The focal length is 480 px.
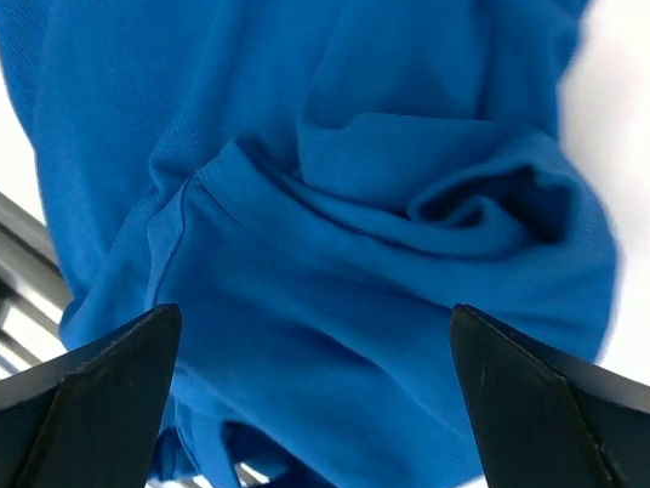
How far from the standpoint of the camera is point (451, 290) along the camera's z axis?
0.174 metres

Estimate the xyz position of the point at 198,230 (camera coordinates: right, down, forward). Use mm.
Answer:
(-53, -6, 199)

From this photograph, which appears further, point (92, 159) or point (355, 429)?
point (92, 159)

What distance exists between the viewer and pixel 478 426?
0.414 ft

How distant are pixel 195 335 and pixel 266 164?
8.1 cm

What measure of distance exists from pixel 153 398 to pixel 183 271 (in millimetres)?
69

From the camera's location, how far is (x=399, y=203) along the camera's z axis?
0.623ft

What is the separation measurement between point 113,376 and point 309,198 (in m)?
0.117

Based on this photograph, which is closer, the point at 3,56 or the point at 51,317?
the point at 3,56

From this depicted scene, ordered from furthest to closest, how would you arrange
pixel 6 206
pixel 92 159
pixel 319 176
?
pixel 6 206
pixel 92 159
pixel 319 176

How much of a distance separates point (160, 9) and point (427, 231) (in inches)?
6.00

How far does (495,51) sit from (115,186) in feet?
0.574

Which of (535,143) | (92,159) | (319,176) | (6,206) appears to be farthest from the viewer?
(6,206)

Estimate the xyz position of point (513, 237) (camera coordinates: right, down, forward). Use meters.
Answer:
(0.066, -0.002, 0.166)

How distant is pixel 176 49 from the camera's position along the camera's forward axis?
0.698ft

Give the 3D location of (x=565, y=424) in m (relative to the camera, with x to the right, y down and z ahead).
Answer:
(0.042, 0.031, 0.082)

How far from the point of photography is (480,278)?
165 millimetres

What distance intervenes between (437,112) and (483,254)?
63 mm

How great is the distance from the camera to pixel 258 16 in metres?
0.206

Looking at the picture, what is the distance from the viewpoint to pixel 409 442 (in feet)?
0.661

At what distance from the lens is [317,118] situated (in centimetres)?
20.3

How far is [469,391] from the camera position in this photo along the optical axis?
0.133 metres

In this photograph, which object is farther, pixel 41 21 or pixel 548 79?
pixel 41 21
